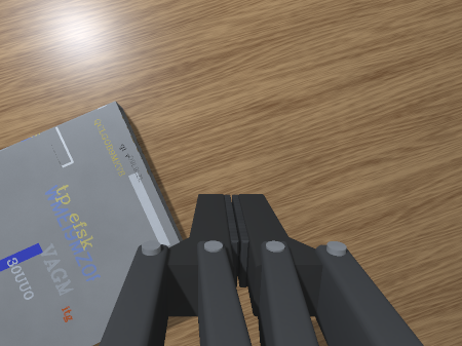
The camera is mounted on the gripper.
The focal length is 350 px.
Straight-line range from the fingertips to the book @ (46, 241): 19.2 centimetres.
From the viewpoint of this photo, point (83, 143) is 26.5 centimetres away.
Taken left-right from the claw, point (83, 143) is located 10.1 centimetres left.
